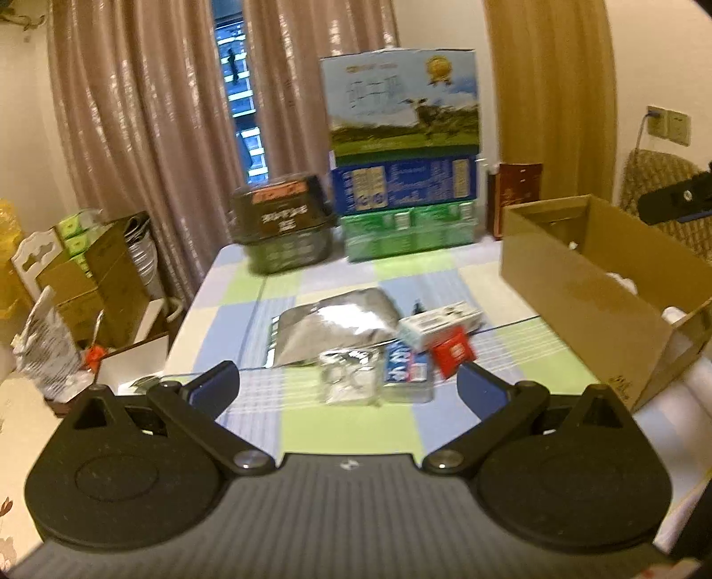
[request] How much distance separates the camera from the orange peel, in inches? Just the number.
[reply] Not in view.
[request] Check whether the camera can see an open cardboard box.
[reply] Yes.
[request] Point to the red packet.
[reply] column 454, row 350
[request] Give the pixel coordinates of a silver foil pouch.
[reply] column 334, row 323
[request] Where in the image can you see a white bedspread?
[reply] No white bedspread visible.
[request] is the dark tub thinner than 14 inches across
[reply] Yes.
